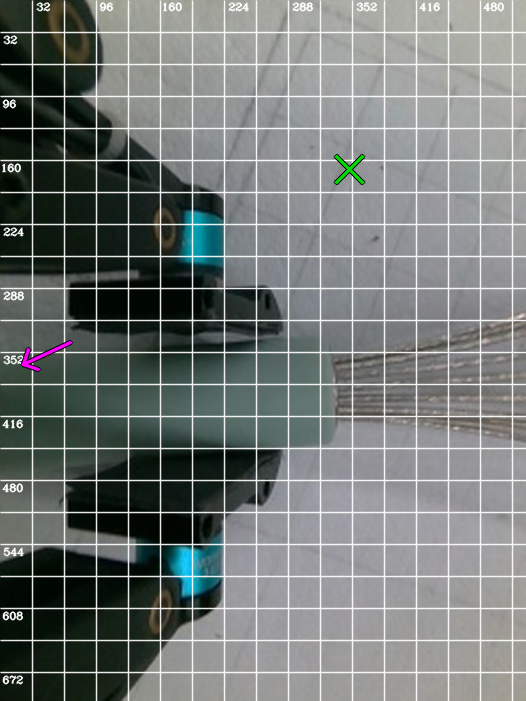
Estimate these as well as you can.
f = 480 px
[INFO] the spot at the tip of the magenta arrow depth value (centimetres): 8
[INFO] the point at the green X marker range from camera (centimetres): 11
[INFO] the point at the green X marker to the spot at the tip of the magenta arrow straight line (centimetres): 8
